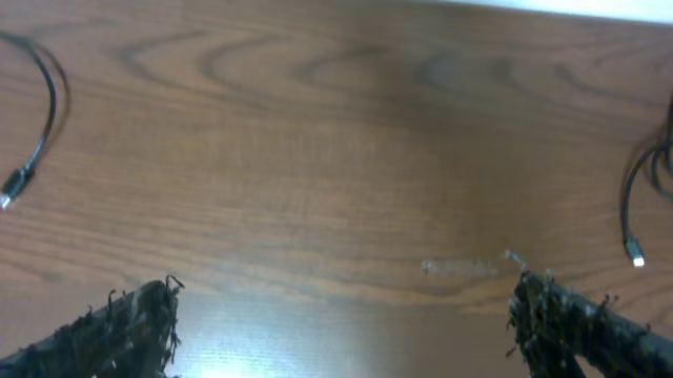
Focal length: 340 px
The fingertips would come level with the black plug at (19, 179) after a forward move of 24.7 centimeters.
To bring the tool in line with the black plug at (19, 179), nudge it left.
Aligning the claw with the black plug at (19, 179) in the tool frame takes 32.6 centimeters left and 6.6 centimeters down.
